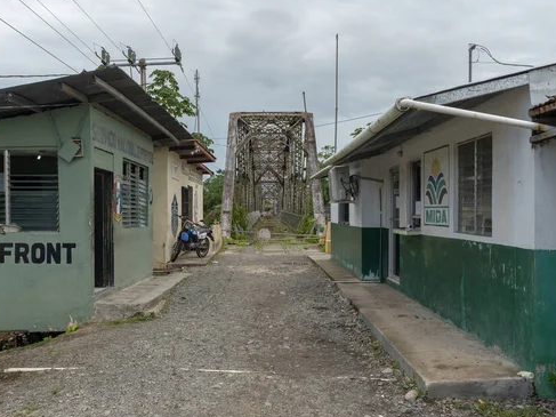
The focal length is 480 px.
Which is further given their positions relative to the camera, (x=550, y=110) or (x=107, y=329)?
(x=107, y=329)

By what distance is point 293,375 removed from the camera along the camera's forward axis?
15.1 feet

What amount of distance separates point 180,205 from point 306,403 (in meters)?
9.68

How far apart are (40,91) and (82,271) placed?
2.37m

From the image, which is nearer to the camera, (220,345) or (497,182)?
(497,182)

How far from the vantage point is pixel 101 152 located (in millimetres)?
6969

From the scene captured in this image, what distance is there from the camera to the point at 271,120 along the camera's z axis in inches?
1111

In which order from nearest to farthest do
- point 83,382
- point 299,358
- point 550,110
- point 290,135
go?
point 550,110, point 83,382, point 299,358, point 290,135

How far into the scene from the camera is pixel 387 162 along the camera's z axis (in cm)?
845

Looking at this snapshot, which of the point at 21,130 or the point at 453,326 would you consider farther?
the point at 21,130

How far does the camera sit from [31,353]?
5409 millimetres

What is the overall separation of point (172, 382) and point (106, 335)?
2.00 meters

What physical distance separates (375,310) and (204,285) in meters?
4.04

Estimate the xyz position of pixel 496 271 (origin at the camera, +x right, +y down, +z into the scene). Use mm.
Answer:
(2032, 585, 4499)

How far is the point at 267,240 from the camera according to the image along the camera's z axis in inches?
826

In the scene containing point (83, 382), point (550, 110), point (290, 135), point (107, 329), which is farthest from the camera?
point (290, 135)

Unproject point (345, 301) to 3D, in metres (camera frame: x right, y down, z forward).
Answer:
(1.09, 1.50, 7.81)

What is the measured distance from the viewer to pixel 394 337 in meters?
5.19

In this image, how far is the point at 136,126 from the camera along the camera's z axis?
866 cm

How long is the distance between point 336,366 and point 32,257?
430 cm

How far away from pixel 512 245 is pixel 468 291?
3.49ft

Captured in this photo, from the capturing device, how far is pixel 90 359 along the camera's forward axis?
5.00 metres

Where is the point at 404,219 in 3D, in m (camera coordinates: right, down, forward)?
(1.96, 0.18, 7.45)
